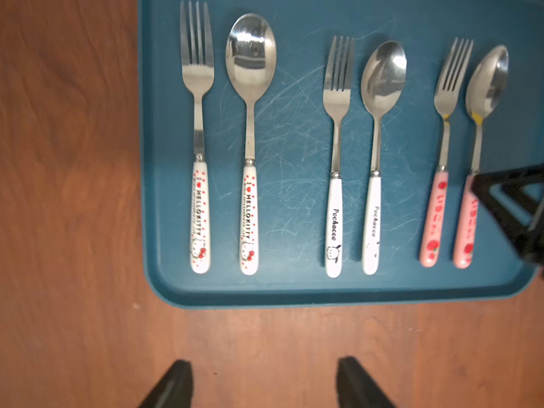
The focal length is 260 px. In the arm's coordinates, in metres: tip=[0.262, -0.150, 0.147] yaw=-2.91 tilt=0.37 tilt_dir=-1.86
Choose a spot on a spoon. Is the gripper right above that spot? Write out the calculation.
Spoon: pixel (250, 46)
Spot straight below the gripper: (241, 255)
Error right in the image ≈ 0.009 m
Error up in the image ≈ 0.142 m
Image right, in the arm's axes = (cos(yaw), sin(yaw)) = (cos(-2.91), sin(-2.91)) = (-0.973, -0.230)
Image up, in the arm's axes = (-sin(yaw), cos(yaw)) = (0.230, -0.973)
Move = error right × image right + error up × image up = 0.009 × (-0.973, -0.230) + 0.142 × (0.230, -0.973) = (0.024, -0.140) m
Target = tip + move = (0.262, -0.150) + (0.024, -0.140) = (0.286, -0.290) m
Length of the move = √(0.024² + (-0.140)²) = 0.142 m
Lined up (within 0.02 m)? 0.142 ≥ 0.02, so no
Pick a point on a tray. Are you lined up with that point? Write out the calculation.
Tray: pixel (522, 14)
Spot straight below the gripper: (241, 255)
Error right in the image ≈ 0.251 m
Error up in the image ≈ 0.189 m
Image right, in the arm's axes = (cos(yaw), sin(yaw)) = (cos(-2.91), sin(-2.91)) = (-0.973, -0.230)
Image up, in the arm's axes = (-sin(yaw), cos(yaw)) = (0.230, -0.973)
Move = error right × image right + error up × image up = 0.251 × (-0.973, -0.230) + 0.189 × (0.230, -0.973) = (-0.201, -0.242) m
Target = tip + move = (0.262, -0.150) + (-0.201, -0.242) = (0.061, -0.392) m
Length of the move = √((-0.201)² + (-0.242)²) = 0.315 m
Lined up (within 0.02 m)? 0.315 ≥ 0.02, so no
